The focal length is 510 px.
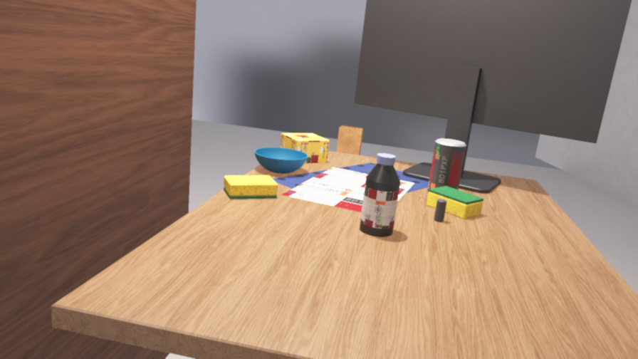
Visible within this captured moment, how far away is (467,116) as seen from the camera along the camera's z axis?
122.0cm

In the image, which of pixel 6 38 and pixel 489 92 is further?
pixel 489 92

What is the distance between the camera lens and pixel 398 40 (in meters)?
1.303

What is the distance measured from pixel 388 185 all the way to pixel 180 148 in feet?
2.843

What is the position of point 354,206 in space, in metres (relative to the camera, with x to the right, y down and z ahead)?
(0.069, 0.052, 0.988)

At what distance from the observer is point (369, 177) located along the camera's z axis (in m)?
0.834

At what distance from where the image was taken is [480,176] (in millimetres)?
1312

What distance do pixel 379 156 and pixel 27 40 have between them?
629mm

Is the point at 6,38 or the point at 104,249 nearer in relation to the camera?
the point at 6,38

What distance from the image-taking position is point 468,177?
128.9 cm

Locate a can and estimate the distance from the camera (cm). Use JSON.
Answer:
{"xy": [446, 164], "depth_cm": 108.8}

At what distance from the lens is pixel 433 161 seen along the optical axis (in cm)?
111.1

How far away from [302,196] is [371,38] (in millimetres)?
547

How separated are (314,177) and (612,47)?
69.1cm

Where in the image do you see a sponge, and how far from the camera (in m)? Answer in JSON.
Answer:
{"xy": [456, 201], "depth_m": 0.990}

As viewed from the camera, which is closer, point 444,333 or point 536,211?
point 444,333

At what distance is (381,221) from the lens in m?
0.835

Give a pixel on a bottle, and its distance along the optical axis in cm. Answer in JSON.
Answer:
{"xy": [380, 198], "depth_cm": 82.5}

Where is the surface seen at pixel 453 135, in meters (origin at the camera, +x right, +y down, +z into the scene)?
(0.330, -0.108, 1.246)

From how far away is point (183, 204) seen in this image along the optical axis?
158.2 cm
